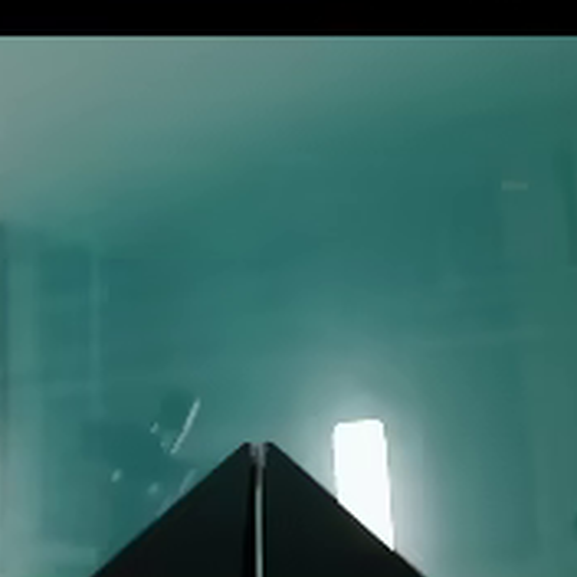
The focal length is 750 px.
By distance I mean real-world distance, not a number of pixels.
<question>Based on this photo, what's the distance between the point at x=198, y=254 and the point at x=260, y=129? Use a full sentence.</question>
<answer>The segment joining the point at x=198, y=254 and the point at x=260, y=129 has a length of 81mm.</answer>
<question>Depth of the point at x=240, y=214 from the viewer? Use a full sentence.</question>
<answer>In camera coordinates, the point at x=240, y=214 has a depth of 445mm.</answer>
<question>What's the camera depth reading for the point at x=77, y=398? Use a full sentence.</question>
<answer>In camera coordinates, the point at x=77, y=398 has a depth of 477mm.</answer>
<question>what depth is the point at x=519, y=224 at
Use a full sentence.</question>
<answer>The z-distance from the camera to the point at x=519, y=224 is 374mm.</answer>
